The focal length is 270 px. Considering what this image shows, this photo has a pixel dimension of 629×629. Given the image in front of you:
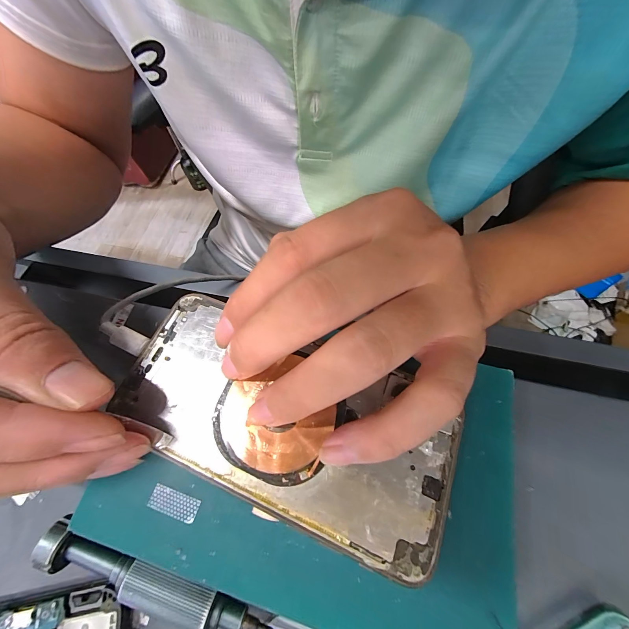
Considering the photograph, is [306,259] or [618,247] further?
[618,247]

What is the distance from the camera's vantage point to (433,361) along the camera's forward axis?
9.5 centimetres

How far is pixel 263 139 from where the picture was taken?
0.222m

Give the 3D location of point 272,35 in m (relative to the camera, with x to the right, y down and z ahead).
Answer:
(-0.024, -0.160, 0.158)

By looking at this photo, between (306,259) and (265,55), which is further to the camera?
(265,55)

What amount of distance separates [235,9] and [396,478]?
25.0 cm

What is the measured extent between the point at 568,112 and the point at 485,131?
1.72 inches

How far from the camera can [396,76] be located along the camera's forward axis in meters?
0.170

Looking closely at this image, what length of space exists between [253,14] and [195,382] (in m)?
0.200

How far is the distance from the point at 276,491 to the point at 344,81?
228 millimetres

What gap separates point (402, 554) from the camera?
0.093 m

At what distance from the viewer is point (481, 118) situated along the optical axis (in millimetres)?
181

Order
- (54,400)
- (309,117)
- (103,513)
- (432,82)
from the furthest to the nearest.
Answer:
(309,117), (432,82), (103,513), (54,400)

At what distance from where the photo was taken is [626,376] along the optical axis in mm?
212

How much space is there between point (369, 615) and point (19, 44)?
403mm

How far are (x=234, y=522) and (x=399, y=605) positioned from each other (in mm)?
65

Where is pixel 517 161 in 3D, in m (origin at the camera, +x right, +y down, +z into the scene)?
(0.145, -0.110, 0.197)

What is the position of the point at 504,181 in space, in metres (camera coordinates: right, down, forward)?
(0.147, -0.103, 0.212)

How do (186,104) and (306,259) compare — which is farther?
(186,104)

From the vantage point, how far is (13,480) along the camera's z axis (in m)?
0.082

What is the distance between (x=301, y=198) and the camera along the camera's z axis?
10.17 inches

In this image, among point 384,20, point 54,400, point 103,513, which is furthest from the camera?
point 384,20

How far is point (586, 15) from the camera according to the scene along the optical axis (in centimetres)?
13.8
